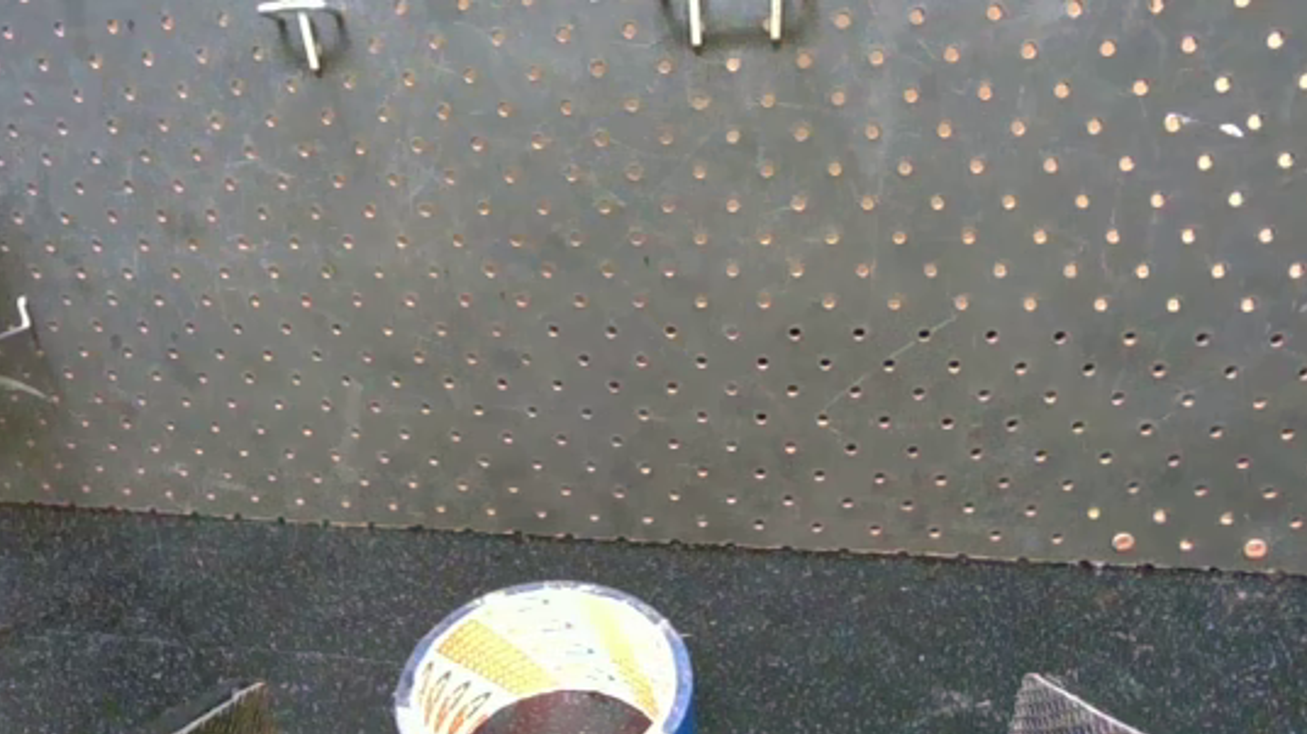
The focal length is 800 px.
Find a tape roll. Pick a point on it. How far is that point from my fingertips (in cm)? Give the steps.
Where the fingertips would meet: at (646, 692), depth ≈ 9.9 cm
Tape roll: at (542, 698), depth ≈ 30.3 cm
Forward = object depth - fingertip depth = 30.3 - 9.9 = 20.4 cm
Right of the fingertips ≈ -3.9 cm
Down from the fingertips ≈ 6.5 cm
Straight-line distance = √(forward² + right² + down²) = √(20.4² + (-3.9)² + 6.5²) = 21.8 cm
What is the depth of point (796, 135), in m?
0.298
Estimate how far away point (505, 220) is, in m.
0.331
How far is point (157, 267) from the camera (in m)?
0.369
